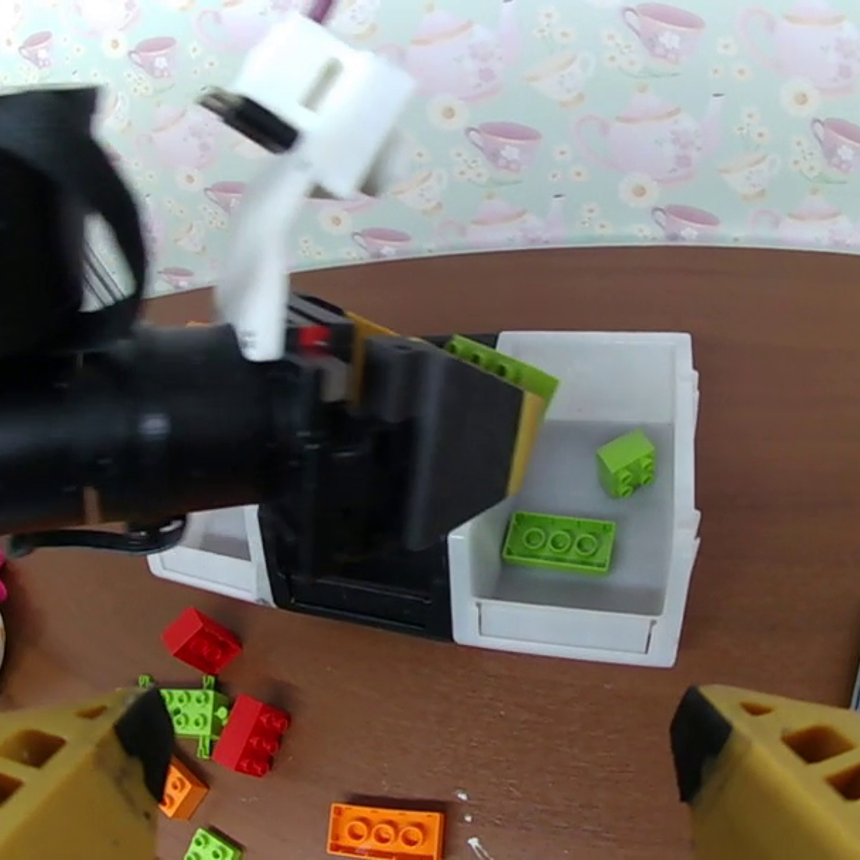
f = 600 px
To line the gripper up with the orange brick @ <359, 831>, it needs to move 4 cm to the left.
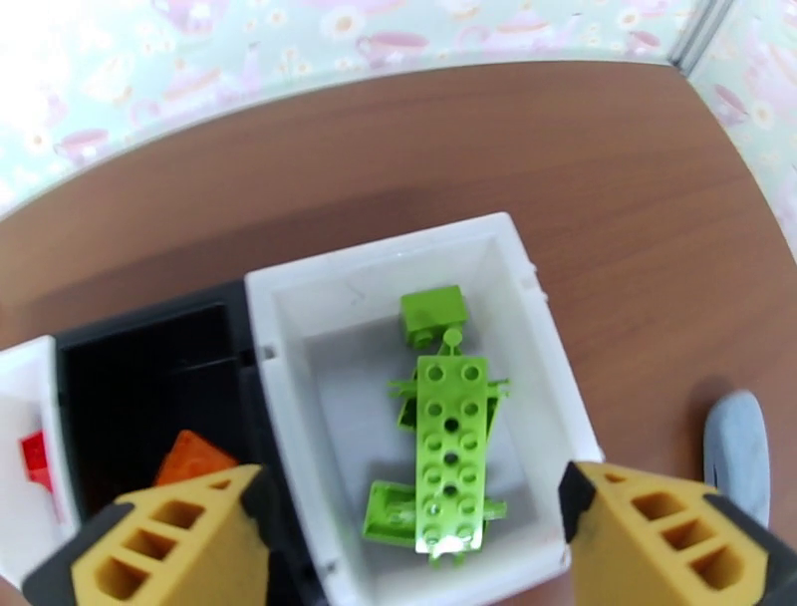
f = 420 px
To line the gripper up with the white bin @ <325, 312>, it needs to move 4 cm to the left.
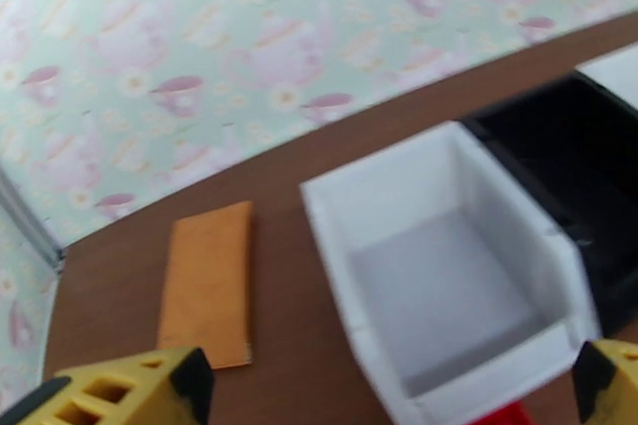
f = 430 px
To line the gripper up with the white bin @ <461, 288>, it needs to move 5 cm to the right.
